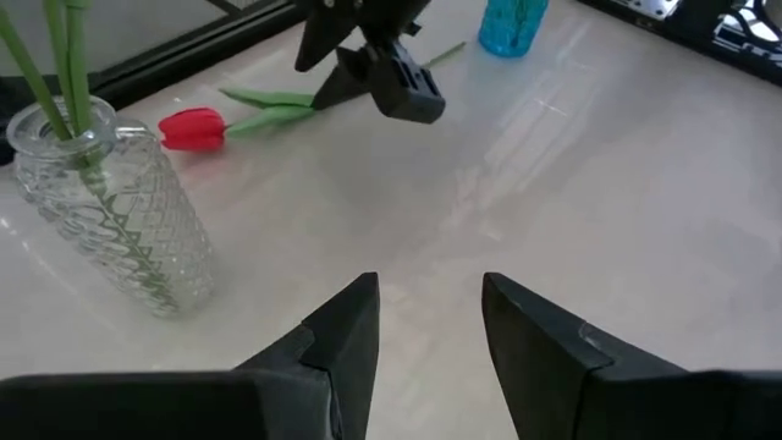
tool tip to the red tulip located at [193, 127]:
274 mm.
